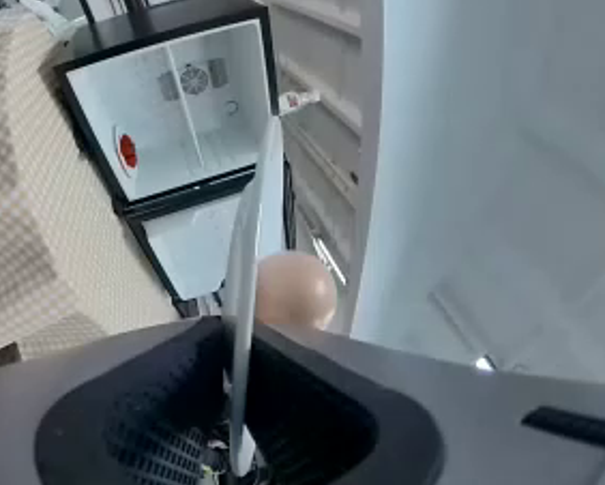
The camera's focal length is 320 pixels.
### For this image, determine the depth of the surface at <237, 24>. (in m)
The camera is 0.546 m from the surface at <237, 24>.

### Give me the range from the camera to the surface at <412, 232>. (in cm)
I'd estimate 322.9 cm.

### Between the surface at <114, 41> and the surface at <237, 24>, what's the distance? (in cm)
Somewhere around 26.0 cm.

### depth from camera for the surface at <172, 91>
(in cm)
Close to 78.7 cm.

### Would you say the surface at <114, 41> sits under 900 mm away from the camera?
Yes.

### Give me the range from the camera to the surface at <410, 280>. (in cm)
Its depth is about 407.0 cm.

